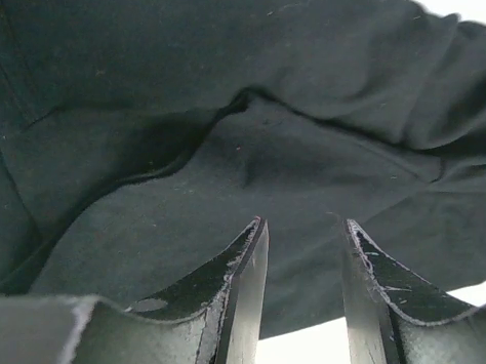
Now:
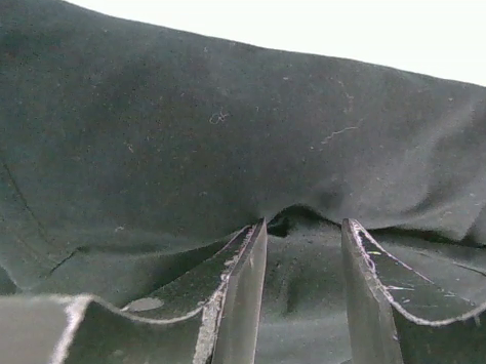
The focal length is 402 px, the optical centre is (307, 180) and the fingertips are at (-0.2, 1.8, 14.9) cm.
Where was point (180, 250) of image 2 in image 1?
[152, 113]
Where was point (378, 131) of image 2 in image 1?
[324, 13]
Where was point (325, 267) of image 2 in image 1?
[280, 151]
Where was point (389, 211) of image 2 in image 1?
[333, 95]
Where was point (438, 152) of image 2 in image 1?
[374, 43]
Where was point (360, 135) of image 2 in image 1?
[308, 13]
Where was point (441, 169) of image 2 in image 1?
[377, 60]
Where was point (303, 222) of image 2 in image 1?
[261, 98]
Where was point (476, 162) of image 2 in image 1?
[406, 56]
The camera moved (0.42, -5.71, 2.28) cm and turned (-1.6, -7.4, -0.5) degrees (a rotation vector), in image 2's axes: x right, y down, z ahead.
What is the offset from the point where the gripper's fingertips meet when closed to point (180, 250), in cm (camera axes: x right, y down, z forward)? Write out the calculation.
In image 1: (152, 113)
Lens distortion: small
With the camera's turn undone = (152, 113) rotated by (1.6, 7.4, 0.5) degrees = (209, 103)
Disparity in y = 103 - 250 = -147 px
Pixels from centre = 103 - 180 = -77 px
Depth = (focal length * move down - pixels from centre * move ahead) / disparity = (402 * (-5.71) - (-77) * 2.28) / (-147) = (-2295.42 - (-175.56)) / (-147) = -2119.86 / (-147) = 14.4 cm
Right of the camera = (x - centre x) * depth / focal length = (180 - 307) * 14.4 / 402 = -4.5 cm
Down from the camera = (y - centre y) * depth / focal length = (250 - 180) * 14.4 / 402 = 2.5 cm
From the fingertips = (right, down, depth) - fingertips = (-4.5, 2.5, 14.4) - (-0.2, 1.8, 14.9) = (-4.3, 0.7, -0.5) cm
Between the fingers? maybe
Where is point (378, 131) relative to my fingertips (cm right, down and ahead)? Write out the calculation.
In image 1: (324, 13)
Lens distortion: small
With the camera's turn undone = (324, 13) rotated by (1.6, 7.4, 0.5) degrees = (379, -2)
Disparity in y = -2 - 131 = -133 px
Pixels from centre = -2 - 180 = -182 px
Depth = (focal length * move down - pixels from centre * move ahead) / disparity = (402 * (-5.71) - (-182) * 2.28) / (-133) = (-2295.42 - (-414.96)) / (-133) = -1880.46 / (-133) = 14.1 cm
Right of the camera = (x - centre x) * depth / focal length = (378 - 307) * 14.1 / 402 = 2.5 cm
Down from the camera = (y - centre y) * depth / focal length = (131 - 180) * 14.1 / 402 = -1.7 cm
From the fingertips = (right, down, depth) - fingertips = (2.5, -1.7, 14.1) - (-0.2, 1.8, 14.9) = (2.7, -3.5, -0.8) cm
Between the fingers? no
